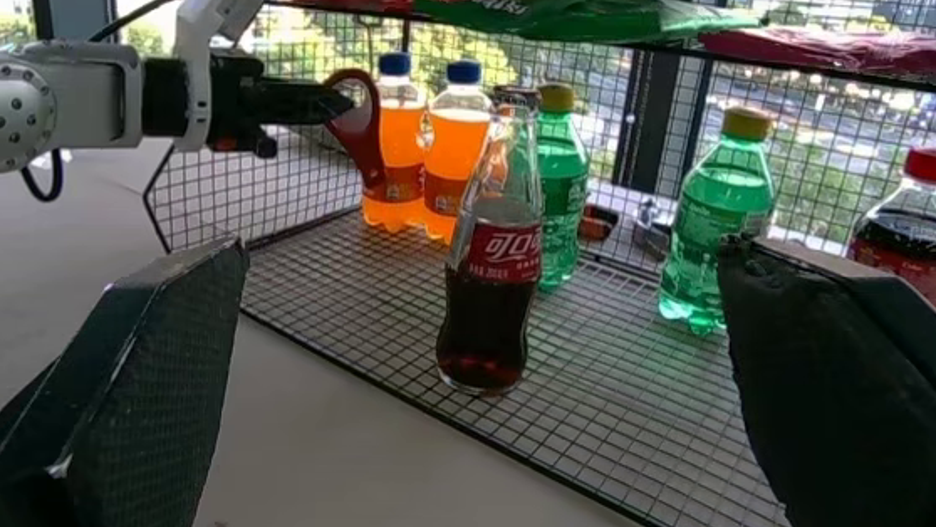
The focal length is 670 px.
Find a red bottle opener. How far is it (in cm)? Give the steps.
Position in the image: (353, 128)
Edge pixels: (329, 130), (378, 127)
Size in the image = √((378 - 329)² + (130 - 127)²) = 49 px
Physical size ≈ 3.7 cm
Depth = focal length · physical size / size in the image = 670 · 3.7 / 49 = 50.6 cm
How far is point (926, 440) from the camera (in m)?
0.060
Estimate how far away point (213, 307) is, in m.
0.086
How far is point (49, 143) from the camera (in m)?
0.356
